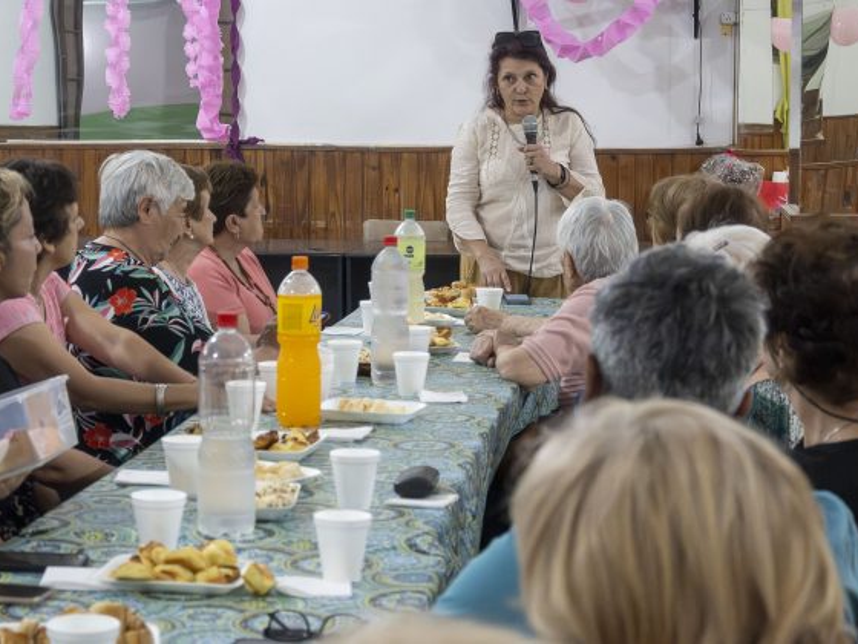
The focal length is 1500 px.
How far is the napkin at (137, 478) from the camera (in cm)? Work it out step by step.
Endpoints: (114, 476), (169, 478)
Real span ≈ 9.7 cm
Span in the image = sqrt((169 - 114)^2 + (478 - 476)^2) = 55 px
Depth = focal length * real span / span in the image = 1500 * 9.7 / 55 = 264.5 cm
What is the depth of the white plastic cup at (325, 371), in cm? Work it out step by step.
Endpoints: (324, 343), (327, 398)
Real span ≈ 12.4 cm
Span in the image = sqrt((327 - 324)^2 + (398 - 343)^2) = 55 px
Depth = focal length * real span / span in the image = 1500 * 12.4 / 55 = 338.2 cm
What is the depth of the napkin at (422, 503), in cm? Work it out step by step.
Endpoints: (385, 505), (458, 499)
Real span ≈ 12.0 cm
Span in the image = sqrt((458 - 385)^2 + (505 - 499)^2) = 73 px
Depth = focal length * real span / span in the image = 1500 * 12.0 / 73 = 246.6 cm
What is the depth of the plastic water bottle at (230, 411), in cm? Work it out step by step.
Endpoints: (226, 312), (226, 537)
Real span ≈ 34.1 cm
Span in the image = 537 - 312 = 225 px
Depth = focal length * real span / span in the image = 1500 * 34.1 / 225 = 227.3 cm
